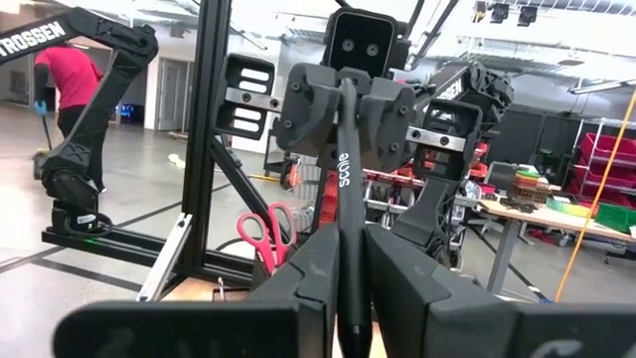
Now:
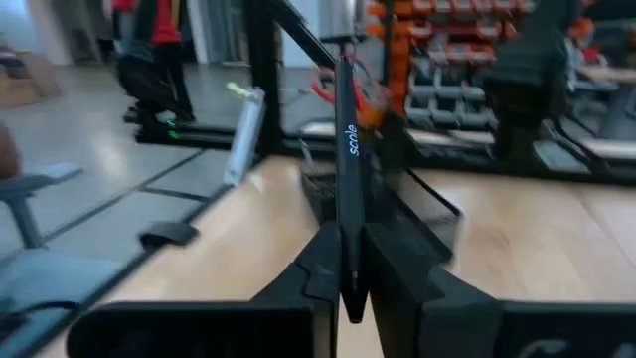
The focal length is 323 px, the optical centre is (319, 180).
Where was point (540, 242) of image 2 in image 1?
out of view
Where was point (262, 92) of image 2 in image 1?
[190, 219]
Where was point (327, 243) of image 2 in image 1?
on the gripper
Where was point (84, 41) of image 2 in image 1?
[20, 83]
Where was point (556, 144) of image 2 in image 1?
hidden
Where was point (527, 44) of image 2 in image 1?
[419, 219]
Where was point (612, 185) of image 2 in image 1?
hidden
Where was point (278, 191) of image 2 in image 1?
hidden
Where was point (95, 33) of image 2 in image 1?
[37, 79]
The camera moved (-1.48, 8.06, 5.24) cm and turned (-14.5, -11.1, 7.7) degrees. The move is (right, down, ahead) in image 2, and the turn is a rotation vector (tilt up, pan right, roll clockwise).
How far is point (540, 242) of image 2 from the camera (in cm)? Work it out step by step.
In image 1: out of view, so can't triangulate
Estimated depth ≈ 30.9 cm
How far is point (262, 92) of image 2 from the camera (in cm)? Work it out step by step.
In image 1: (190, 219)
Lens distortion: small
Without the rotation = (190, 219) rotated by (14.5, 11.1, -7.7) degrees = (259, 149)
Shift in y = 149 - 92 = 57 px
Pixels from centre = 149 - 180 = -31 px
Depth = (focal length * move down - pixels from centre * move ahead) / shift = (323 * 8.06 - (-31) * 5.24) / 57 = (2603.38 - (-162.44)) / 57 = 2765.82 / 57 = 48.5 cm
